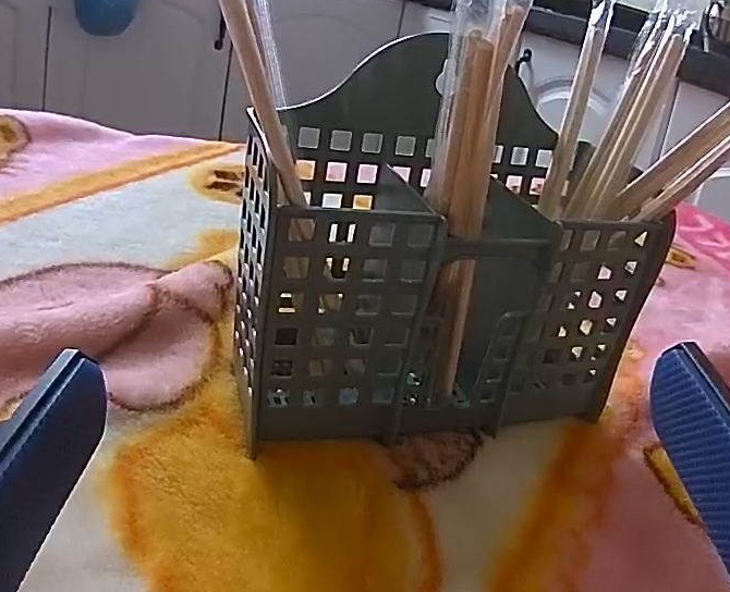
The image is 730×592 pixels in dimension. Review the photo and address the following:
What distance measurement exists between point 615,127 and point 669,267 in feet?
0.928

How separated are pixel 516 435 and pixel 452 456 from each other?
37mm

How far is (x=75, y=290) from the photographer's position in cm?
34.1

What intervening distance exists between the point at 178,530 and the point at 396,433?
0.337 ft

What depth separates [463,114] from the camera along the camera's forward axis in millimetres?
207

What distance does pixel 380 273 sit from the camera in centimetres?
24.1

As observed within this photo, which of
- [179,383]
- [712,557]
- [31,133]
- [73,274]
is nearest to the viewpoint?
[712,557]

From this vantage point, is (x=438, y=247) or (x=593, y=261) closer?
(x=438, y=247)

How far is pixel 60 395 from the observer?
0.095m

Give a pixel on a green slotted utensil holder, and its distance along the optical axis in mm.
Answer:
(435, 311), 258 mm

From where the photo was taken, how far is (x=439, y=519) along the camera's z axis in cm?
24.6

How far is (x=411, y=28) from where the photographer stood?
150.0cm

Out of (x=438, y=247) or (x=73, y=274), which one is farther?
(x=73, y=274)

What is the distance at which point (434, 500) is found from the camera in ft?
0.836

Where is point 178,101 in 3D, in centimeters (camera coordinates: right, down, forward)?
(-41.3, -41.8, 139.0)

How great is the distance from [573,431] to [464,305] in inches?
3.85

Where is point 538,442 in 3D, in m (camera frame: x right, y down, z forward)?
(0.078, 0.069, 0.297)

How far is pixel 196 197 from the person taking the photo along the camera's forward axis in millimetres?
486
